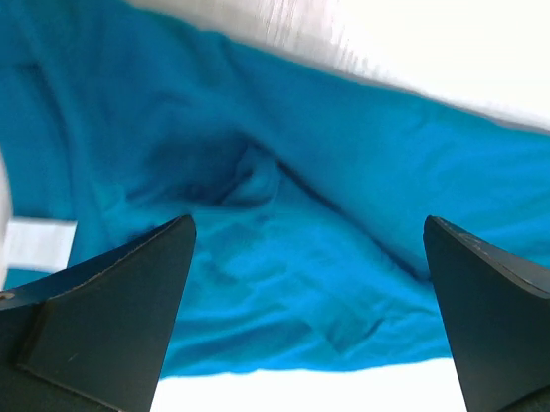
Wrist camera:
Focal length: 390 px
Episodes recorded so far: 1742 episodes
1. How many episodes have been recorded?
So far, 1742 episodes have been recorded.
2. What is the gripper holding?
Nothing, it looks empty
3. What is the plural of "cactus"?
The plural of "cactus" is "cacti" or "cactuses".
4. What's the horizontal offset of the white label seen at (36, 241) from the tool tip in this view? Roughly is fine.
114 millimetres to the left
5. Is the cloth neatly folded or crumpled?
Crumpled
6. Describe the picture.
A wrinkled blue cloth with a small white tag lies on a white surface, with two dark gripper fingers in the foreground.
